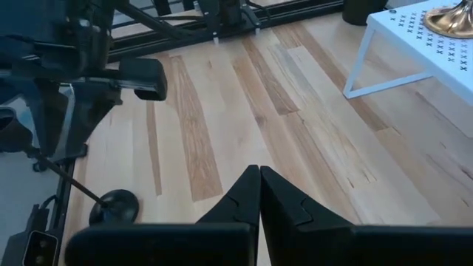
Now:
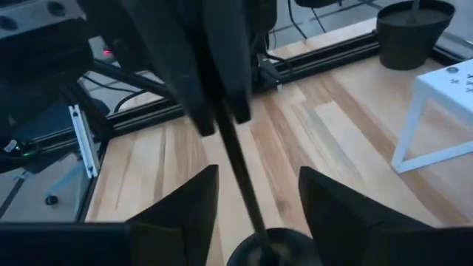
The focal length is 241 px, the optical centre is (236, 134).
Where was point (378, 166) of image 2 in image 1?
[334, 94]
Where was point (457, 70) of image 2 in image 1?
[395, 12]
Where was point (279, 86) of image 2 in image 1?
[257, 30]
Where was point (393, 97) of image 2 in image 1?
[350, 46]
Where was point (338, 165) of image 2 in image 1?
[304, 93]
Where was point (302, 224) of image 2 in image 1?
[276, 131]
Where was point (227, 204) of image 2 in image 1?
[214, 119]
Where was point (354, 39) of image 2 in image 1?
out of view
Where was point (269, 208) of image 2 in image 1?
[250, 122]
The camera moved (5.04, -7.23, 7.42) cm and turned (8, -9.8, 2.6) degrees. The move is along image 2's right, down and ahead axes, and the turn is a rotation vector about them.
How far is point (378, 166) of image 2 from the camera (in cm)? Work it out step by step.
In image 1: (334, 94)
Lens distortion: small
Corrected for the turn = (334, 94) rotated by (-8, 9.8, -2.6) degrees = (383, 120)
Disparity in y = 120 - 166 = -46 px
Pixels from centre = 120 - 134 = -14 px
Depth = (focal length * move down - pixels from centre * move ahead) / disparity = (241 * (-7.23) - (-14) * 7.42) / (-46) = (-1742.43 - (-103.88)) / (-46) = -1638.55 / (-46) = 35.6 cm
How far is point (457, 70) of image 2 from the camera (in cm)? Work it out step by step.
In image 1: (395, 12)
Lens distortion: small
Corrected for the turn = (395, 12) rotated by (-8, 9.8, -2.6) degrees = (443, 30)
Disparity in y = 30 - 70 = -40 px
Pixels from centre = 30 - 134 = -104 px
Depth = (focal length * move down - pixels from centre * move ahead) / disparity = (241 * (-7.23) - (-104) * 7.42) / (-40) = (-1742.43 - (-771.68)) / (-40) = -970.75 / (-40) = 24.3 cm
